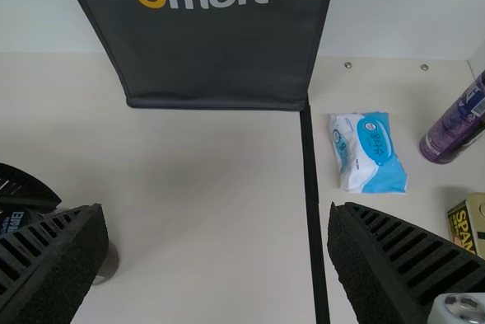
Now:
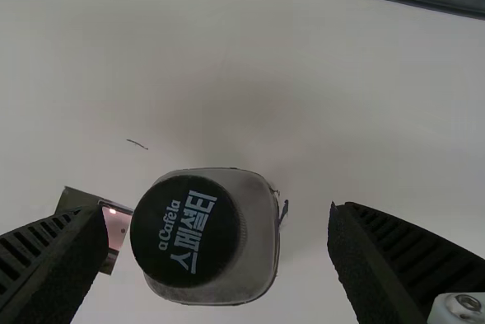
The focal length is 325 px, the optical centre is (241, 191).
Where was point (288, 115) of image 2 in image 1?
[119, 179]
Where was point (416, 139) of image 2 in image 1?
[193, 176]
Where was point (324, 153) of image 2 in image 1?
[142, 195]
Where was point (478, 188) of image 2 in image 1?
[230, 193]
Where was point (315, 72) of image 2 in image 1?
[132, 153]
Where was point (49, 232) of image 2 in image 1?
on the gripper
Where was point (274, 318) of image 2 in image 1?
[123, 296]
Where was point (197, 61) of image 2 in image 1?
[61, 160]
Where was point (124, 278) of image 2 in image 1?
hidden
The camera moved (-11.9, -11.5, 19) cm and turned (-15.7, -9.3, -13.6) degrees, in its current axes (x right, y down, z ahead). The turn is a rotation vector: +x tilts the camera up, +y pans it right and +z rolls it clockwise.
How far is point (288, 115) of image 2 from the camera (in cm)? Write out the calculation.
Same point in image 1: (119, 179)
Lens distortion: small
With the camera's turn undone = (119, 179) rotated by (15.7, 9.3, 13.6) degrees = (188, 67)
Parallax in x = 188 - 288 = -100 px
Pixels from centre = 188 - 241 = -53 px
Depth = (focal length * move right - pixels from centre * move ahead) / parallax = (325 * (-11.9) - (-53) * 19) / (-100) = (-3867.5 - (-1007)) / (-100) = -2860.5 / (-100) = 28.6 cm
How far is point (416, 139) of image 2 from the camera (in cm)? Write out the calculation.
Same point in image 1: (193, 176)
Lens distortion: small
With the camera's turn undone = (193, 176) rotated by (15.7, 9.3, 13.6) degrees = (261, 79)
Parallax in x = 261 - 416 = -155 px
Pixels from centre = 261 - 241 = 20 px
Depth = (focal length * move right - pixels from centre * move ahead) / parallax = (325 * (-11.9) - 20 * 19) / (-155) = (-3867.5 - 380) / (-155) = -4247.5 / (-155) = 27.4 cm
